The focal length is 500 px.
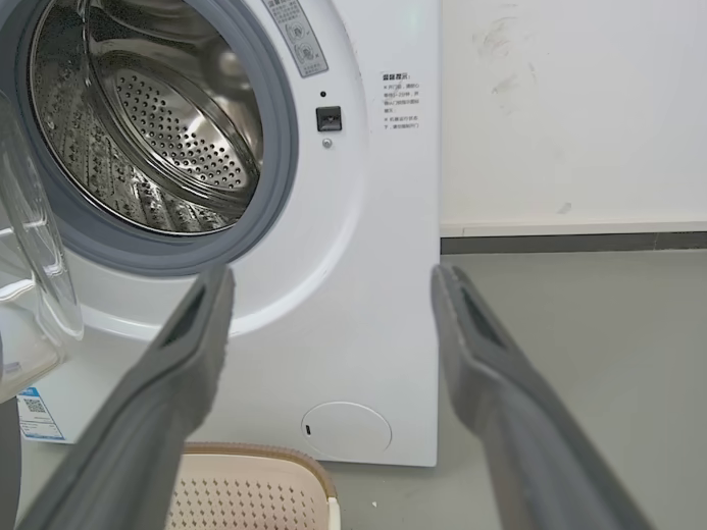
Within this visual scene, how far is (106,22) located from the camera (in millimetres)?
780

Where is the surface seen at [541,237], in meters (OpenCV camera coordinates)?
(0.403, -0.060, 1.116)

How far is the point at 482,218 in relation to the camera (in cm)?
111.4

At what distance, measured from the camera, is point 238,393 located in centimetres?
62.3

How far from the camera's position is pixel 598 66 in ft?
3.075

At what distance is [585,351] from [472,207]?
379mm

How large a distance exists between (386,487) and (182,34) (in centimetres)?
74.9

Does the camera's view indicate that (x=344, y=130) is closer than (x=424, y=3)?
No

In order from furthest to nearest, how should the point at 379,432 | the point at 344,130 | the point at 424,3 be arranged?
the point at 379,432
the point at 344,130
the point at 424,3

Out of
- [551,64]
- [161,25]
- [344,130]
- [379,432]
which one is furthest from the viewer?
[551,64]

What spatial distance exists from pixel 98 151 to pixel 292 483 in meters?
0.600

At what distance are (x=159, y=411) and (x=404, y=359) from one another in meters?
0.509

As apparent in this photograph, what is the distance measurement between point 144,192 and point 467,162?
636 mm

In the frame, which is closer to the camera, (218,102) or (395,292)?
(395,292)

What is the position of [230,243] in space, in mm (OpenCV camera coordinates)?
(-133, -24, 532)

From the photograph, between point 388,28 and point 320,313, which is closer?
point 388,28

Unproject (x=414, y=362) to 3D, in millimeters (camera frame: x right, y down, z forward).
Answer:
(66, 108, 571)

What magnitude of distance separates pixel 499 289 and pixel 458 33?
498mm

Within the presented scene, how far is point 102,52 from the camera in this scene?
80.4 centimetres

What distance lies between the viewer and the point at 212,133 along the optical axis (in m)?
0.863

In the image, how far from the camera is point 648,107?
0.966 meters

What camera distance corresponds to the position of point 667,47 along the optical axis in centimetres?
91.1

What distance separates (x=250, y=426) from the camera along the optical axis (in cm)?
65.8
